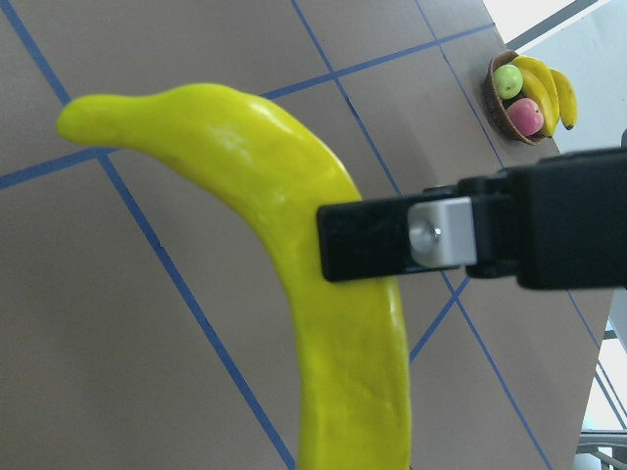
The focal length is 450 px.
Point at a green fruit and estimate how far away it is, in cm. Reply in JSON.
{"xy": [507, 77], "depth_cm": 102.1}
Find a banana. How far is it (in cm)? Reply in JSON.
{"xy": [569, 112], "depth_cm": 109.5}
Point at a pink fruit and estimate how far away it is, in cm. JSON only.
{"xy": [525, 117], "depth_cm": 101.1}
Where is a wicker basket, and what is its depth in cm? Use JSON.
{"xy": [495, 107], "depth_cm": 102.2}
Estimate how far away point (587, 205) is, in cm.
11.1
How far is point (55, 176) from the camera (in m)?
0.39
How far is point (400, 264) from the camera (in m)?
0.14
